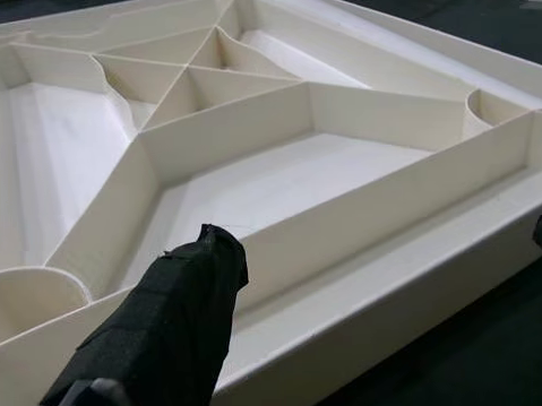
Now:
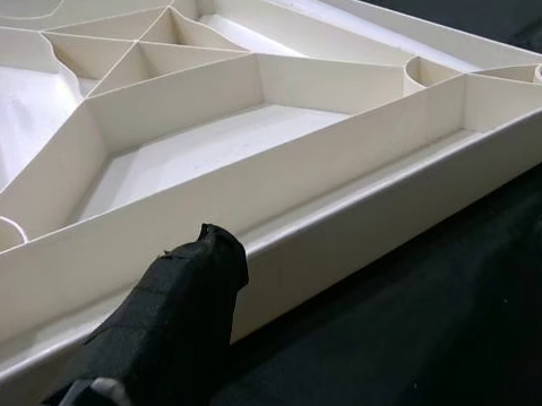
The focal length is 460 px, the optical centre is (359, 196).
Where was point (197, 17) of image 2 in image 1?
[240, 33]
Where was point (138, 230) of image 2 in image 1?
hidden
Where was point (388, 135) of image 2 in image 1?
[451, 177]
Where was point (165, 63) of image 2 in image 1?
[215, 90]
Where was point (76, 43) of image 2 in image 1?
[126, 66]
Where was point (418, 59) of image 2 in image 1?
[478, 91]
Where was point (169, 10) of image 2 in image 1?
[215, 30]
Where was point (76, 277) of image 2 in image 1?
hidden
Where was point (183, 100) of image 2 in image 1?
[235, 130]
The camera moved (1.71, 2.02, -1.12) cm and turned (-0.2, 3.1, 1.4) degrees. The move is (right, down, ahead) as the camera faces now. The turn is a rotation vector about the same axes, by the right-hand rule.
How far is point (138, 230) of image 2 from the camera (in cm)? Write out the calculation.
Match in image 1: hidden, so can't triangulate
Estimated depth ~ 16.0 cm
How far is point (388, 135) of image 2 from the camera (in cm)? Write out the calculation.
Match in image 1: (451, 177)
Lens distortion: small
With the camera's turn undone = (451, 177) rotated by (0.2, -3.1, -1.4) degrees = (425, 174)
Disparity in y = 174 - 135 = 39 px
Pixels from centre = 174 - 196 = -22 px
Depth = (focal length * move down - pixels from centre * move ahead) / disparity = (460 * 2.02 - (-22) * (-1.12)) / 39 = (929.2 - 24.64) / 39 = 904.56 / 39 = 23.2 cm
